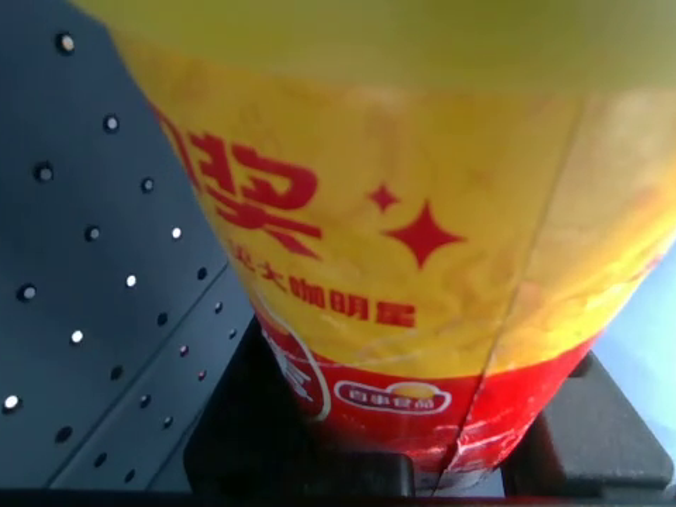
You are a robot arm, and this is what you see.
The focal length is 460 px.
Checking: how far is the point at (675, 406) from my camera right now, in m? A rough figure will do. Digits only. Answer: 0.21
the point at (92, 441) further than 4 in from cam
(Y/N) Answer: Y
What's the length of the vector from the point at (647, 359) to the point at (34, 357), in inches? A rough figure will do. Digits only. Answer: 10
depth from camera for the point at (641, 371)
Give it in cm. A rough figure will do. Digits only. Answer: 22
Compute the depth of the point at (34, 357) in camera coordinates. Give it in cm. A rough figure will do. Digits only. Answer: 15
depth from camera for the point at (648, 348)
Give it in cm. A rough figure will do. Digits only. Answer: 23
